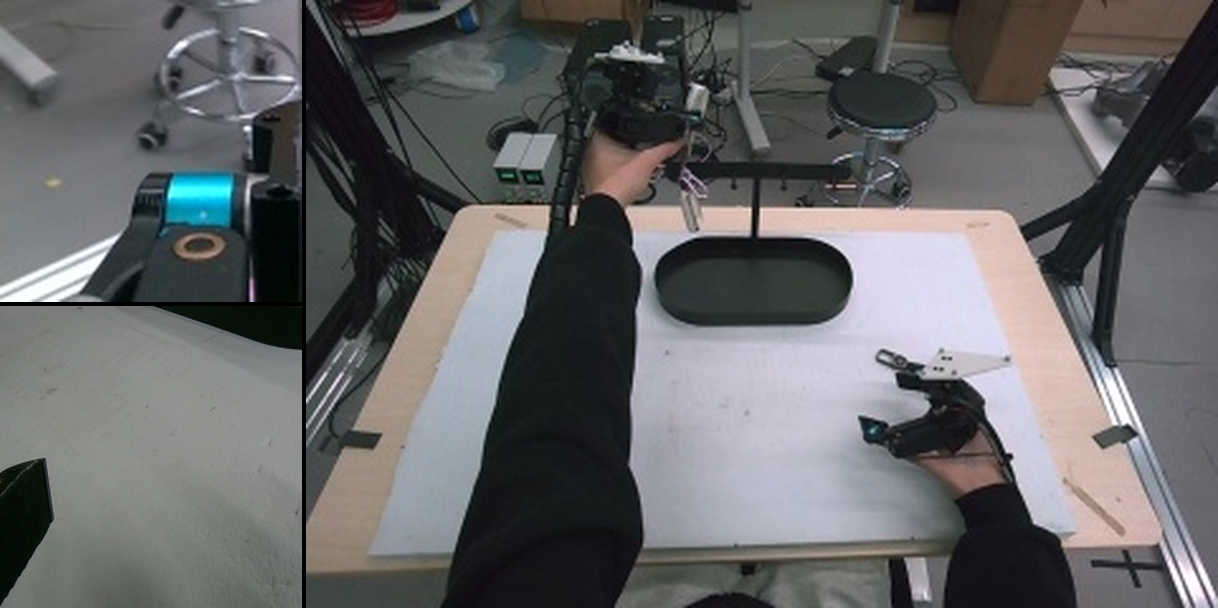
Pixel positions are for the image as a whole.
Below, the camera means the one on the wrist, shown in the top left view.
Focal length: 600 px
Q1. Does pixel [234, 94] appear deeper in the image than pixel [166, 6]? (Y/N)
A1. N.

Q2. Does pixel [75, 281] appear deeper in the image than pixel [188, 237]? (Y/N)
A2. Y.

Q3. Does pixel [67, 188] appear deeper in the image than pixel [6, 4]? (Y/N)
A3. N.

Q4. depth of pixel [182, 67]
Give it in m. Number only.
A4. 1.46

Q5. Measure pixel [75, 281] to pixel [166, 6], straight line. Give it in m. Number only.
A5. 0.92

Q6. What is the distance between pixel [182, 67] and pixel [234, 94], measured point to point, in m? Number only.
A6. 0.21

